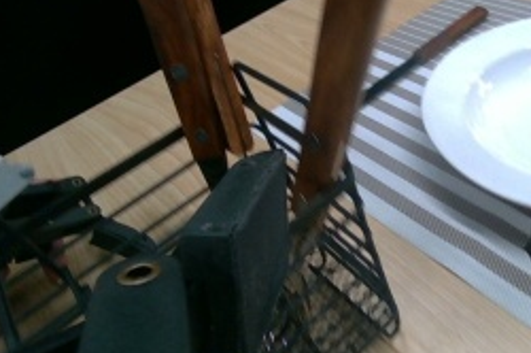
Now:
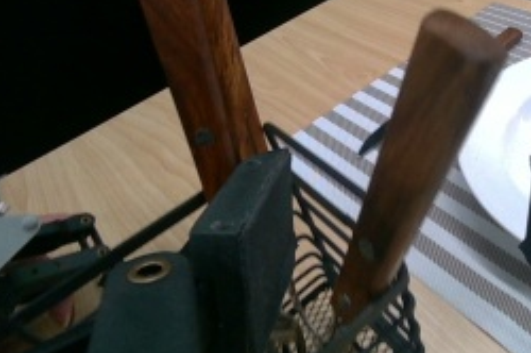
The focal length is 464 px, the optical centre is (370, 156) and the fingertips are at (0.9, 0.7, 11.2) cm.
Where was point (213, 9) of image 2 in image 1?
out of view
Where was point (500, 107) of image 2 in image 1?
[461, 73]
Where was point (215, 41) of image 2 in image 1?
out of view
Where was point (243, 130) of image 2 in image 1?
[214, 69]
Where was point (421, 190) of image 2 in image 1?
[345, 84]
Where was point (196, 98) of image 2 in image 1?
[171, 36]
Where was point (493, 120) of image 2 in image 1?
[455, 83]
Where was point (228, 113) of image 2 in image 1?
[200, 53]
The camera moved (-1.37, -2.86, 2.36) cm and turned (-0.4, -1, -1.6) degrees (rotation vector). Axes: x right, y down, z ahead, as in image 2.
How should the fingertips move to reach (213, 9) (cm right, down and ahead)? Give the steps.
Same point in image 1: out of view, so can't triangulate
Depth ≈ 15.0 cm
Right of the camera = (x - centre x) * depth / focal length = (213 - 370) * 15.0 / 464 = -5.1 cm
Down from the camera = (y - centre y) * depth / focal length = (9 - 156) * 15.0 / 464 = -4.8 cm
Offset = (right, down, depth) - fingertips = (-5.1, -4.8, 15.0) - (0.9, 0.7, 11.2) = (-6.0, -5.5, 3.8) cm
Would closing now pinch that exact spot? no
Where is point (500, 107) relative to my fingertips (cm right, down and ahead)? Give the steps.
Same point in image 1: (461, 73)
Lens distortion: small
Corrected for the turn = (461, 73) rotated by (0.4, 1, 1.6) degrees = (472, 72)
Shift in y = 72 - 107 = -35 px
Pixels from centre = 72 - 156 = -84 px
Depth = (focal length * move down - pixels from centre * move ahead) / shift = (464 * (-2.86) - (-84) * 2.36) / (-35) = (-1327.04 - (-198.24)) / (-35) = -1128.8 / (-35) = 32.3 cm
Right of the camera = (x - centre x) * depth / focal length = (500 - 370) * 32.3 / 464 = 9.0 cm
Down from the camera = (y - centre y) * depth / focal length = (107 - 156) * 32.3 / 464 = -3.4 cm
Offset = (right, down, depth) - fingertips = (9.0, -3.4, 32.3) - (0.9, 0.7, 11.2) = (8.1, -4.1, 21.1) cm
Would closing now pinch that exact spot? no
